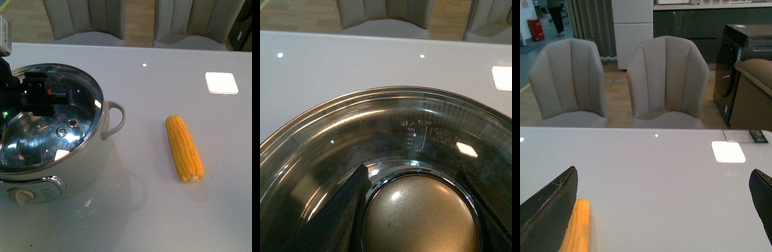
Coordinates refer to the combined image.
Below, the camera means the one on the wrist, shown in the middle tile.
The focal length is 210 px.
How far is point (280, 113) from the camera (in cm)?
36.5
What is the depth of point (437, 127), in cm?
18.0
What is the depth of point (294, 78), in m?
0.417
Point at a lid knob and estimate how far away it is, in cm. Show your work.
Pixel: (421, 217)
Edges: (366, 213), (473, 213)
Span in the image = 473 - 366 = 107 px
Actual span ~ 4.0 cm
Distance from the camera = focal length * actual span / span in the image = 210 * 4.0 / 107 = 7.9 cm
